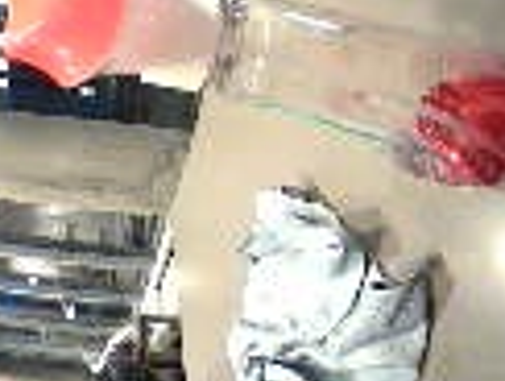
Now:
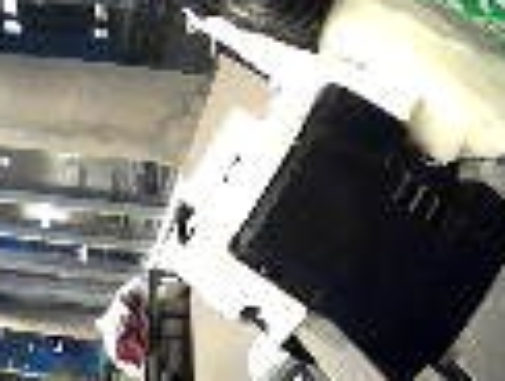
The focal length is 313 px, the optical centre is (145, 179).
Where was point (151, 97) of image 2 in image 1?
[140, 154]
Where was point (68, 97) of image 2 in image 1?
[62, 151]
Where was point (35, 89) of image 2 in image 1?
[30, 144]
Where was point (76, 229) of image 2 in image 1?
[64, 284]
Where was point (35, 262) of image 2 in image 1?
[21, 318]
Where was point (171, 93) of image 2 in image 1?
[159, 150]
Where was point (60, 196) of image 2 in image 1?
[48, 250]
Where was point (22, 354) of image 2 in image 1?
out of view
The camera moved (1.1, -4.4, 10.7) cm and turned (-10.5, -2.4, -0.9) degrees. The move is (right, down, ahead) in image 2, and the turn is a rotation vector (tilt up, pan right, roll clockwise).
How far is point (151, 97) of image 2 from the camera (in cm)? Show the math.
Same point in image 1: (140, 154)
Lens distortion: small
Without the rotation = (140, 154) rotated by (10.5, 2.4, 0.9) degrees = (154, 95)
Parallax in x = 154 − 151 = 3 px, too small to triangulate
Depth ≈ 179.4 cm
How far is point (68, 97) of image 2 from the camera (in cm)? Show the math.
Same point in image 1: (62, 151)
Lens distortion: small
Without the rotation = (62, 151) rotated by (10.5, 2.4, 0.9) degrees = (74, 91)
Parallax in x = 74 − 68 = 6 px, too small to triangulate
Depth ≈ 174.3 cm
